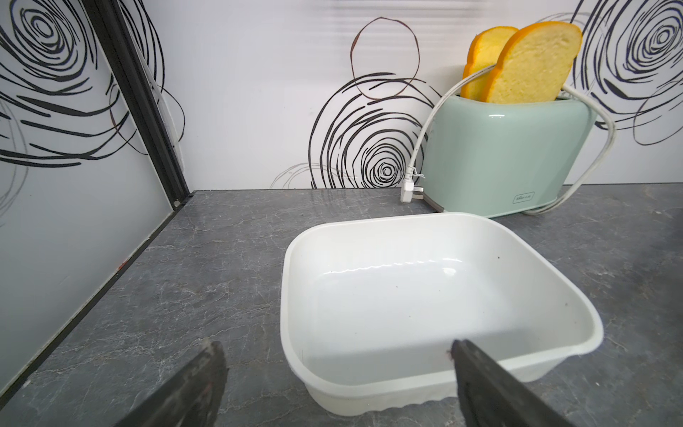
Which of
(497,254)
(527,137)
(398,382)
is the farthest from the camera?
(527,137)

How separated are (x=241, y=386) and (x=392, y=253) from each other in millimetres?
201

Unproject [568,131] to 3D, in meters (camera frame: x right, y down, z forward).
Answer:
(0.313, -0.107, 0.324)

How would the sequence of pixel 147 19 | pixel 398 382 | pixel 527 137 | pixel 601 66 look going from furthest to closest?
pixel 601 66
pixel 147 19
pixel 527 137
pixel 398 382

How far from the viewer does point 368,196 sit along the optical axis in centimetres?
45.6

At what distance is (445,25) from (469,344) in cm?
48.0

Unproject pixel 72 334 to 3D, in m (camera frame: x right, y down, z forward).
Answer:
(-0.268, 0.112, 0.239)

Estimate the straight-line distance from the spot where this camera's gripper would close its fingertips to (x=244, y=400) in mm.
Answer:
154

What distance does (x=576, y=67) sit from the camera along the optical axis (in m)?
0.422

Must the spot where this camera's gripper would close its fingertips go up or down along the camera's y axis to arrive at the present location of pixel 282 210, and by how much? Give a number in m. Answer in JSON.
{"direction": "up", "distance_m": 0.059}

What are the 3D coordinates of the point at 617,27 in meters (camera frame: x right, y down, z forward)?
(0.463, -0.292, 0.395)

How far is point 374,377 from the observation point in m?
0.204

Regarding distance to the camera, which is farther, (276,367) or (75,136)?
(75,136)

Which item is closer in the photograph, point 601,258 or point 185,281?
point 185,281

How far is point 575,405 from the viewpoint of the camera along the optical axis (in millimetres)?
187

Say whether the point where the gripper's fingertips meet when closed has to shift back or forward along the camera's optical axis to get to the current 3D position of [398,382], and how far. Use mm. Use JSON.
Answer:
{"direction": "forward", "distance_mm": 48}

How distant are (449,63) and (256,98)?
35.4 centimetres

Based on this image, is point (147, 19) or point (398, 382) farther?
point (147, 19)

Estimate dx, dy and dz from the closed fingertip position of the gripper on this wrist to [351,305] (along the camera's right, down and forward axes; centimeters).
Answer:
(1.4, 4.2, 16.6)

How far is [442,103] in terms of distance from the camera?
349mm

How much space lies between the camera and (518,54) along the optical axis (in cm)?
28.3

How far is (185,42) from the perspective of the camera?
1.288 ft

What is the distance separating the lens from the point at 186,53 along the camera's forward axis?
1.314ft

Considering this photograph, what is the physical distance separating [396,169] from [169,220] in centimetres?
43.9

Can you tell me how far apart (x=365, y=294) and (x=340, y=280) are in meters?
0.036

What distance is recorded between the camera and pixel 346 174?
0.520 metres

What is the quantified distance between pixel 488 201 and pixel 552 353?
23.8 cm
